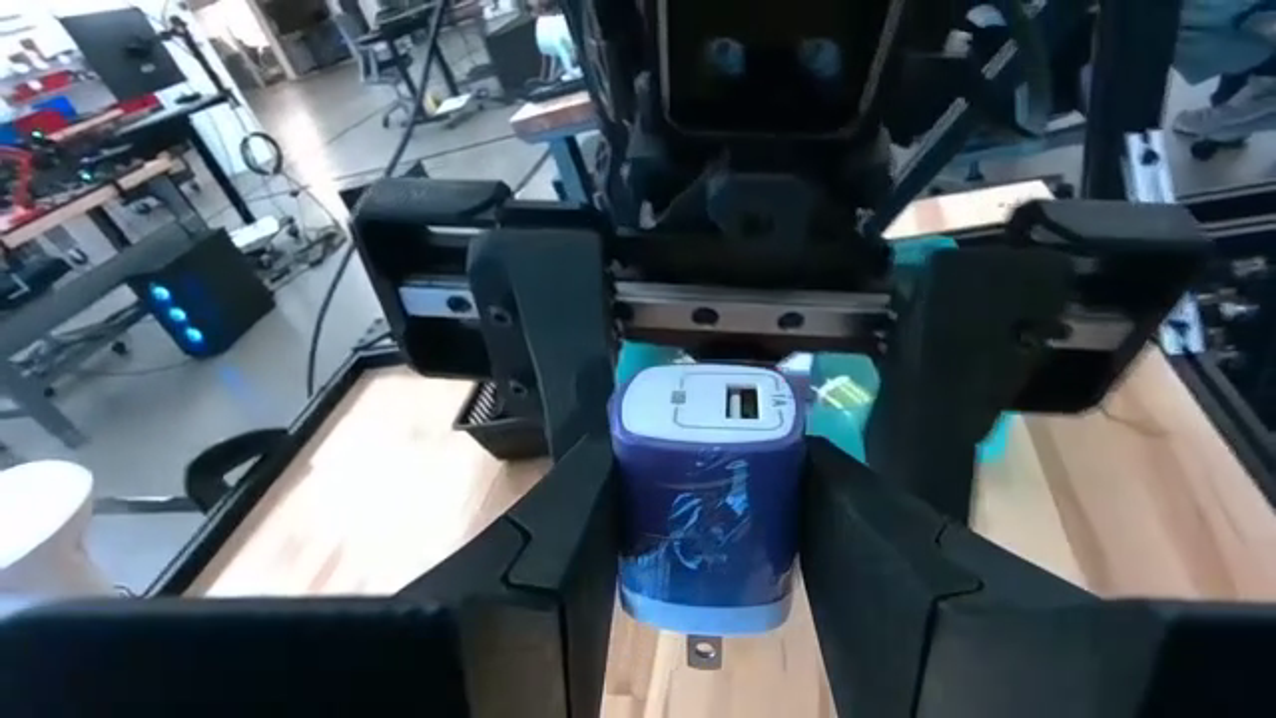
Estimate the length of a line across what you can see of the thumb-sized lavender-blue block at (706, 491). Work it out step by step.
True span: about 4.0 cm
Endpoints: (706, 363), (706, 633)
Apparent span = 633 - 363 = 270 px
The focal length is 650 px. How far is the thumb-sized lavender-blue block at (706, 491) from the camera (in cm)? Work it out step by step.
Distance = focal length * true span / apparent span = 650 * 4.0 / 270 = 9.6 cm
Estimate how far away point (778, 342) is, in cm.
15.7
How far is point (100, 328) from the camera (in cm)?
320.1
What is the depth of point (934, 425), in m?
0.12
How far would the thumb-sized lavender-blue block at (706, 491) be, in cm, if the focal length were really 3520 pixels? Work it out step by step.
Distance = focal length * true span / apparent span = 3520 * 4.0 / 270 = 52.1 cm
